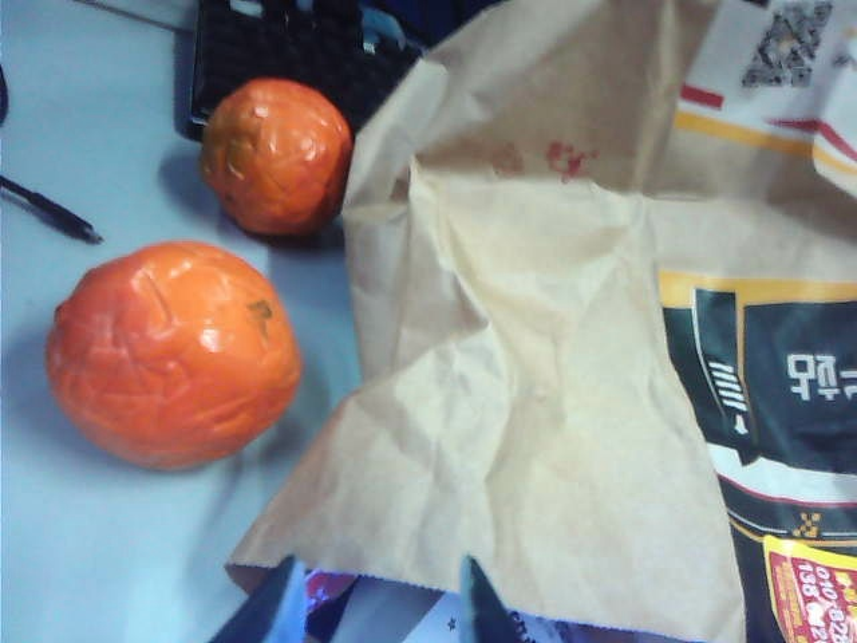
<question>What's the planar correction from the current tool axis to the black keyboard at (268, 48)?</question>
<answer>Left 10.4 cm, then up 4.3 cm.</answer>
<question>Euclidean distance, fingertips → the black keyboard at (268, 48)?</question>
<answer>Roughly 37.8 cm.</answer>
